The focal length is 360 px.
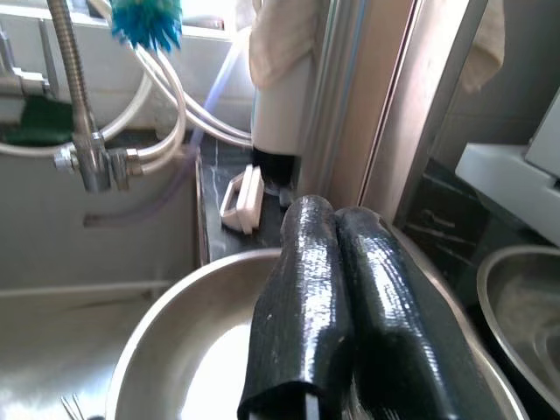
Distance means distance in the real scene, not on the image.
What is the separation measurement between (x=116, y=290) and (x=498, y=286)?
508 millimetres

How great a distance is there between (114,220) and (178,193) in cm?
9.6

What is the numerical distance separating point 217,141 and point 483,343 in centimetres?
37.0

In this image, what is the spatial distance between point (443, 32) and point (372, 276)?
240 mm

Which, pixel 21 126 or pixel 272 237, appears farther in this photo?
pixel 21 126

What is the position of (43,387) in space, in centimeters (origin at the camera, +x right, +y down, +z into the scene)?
(-28.1, 21.4, 41.3)

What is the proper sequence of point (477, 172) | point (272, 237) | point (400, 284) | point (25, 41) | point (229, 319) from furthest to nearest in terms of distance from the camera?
point (477, 172) > point (25, 41) > point (272, 237) > point (229, 319) > point (400, 284)

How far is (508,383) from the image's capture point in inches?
6.67

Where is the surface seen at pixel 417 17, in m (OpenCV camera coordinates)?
(0.092, -0.127, 0.232)

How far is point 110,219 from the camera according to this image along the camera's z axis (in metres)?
0.477

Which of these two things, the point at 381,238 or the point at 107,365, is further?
the point at 107,365

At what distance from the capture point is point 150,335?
0.596 ft

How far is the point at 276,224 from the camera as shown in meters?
0.318

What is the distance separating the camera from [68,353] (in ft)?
1.481

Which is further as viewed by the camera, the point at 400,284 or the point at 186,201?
the point at 186,201

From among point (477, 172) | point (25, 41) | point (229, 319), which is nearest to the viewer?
point (229, 319)

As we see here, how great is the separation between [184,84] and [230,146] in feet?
0.313

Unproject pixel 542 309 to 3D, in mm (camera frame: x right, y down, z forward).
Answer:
(193, 75, 256)

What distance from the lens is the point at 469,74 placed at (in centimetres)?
39.0

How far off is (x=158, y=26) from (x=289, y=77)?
0.409ft

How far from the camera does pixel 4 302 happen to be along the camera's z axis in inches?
19.73

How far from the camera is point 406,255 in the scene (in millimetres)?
69

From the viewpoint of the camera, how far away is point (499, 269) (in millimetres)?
257
